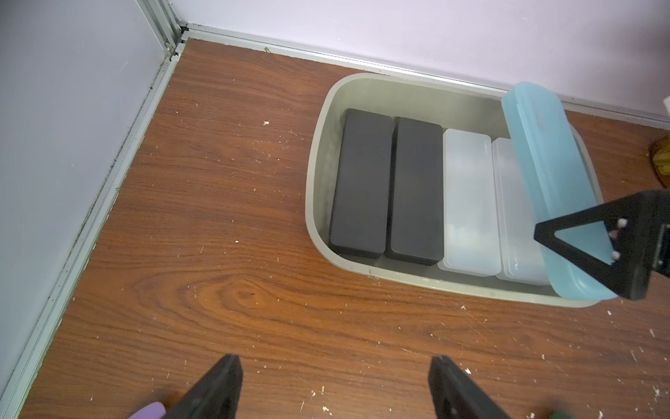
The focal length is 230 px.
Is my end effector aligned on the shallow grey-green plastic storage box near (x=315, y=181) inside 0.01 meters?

Nope.

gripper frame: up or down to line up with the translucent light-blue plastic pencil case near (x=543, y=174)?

In the gripper's frame, pointing straight at the translucent light-blue plastic pencil case near (x=543, y=174) requires the gripper to move up.

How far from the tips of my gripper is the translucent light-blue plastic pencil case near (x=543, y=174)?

The translucent light-blue plastic pencil case near (x=543, y=174) is 0.258 meters away.

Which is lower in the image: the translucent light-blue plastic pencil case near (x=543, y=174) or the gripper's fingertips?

The gripper's fingertips are lower in the image.

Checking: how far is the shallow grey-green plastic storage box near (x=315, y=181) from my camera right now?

I'd say 0.271 meters.

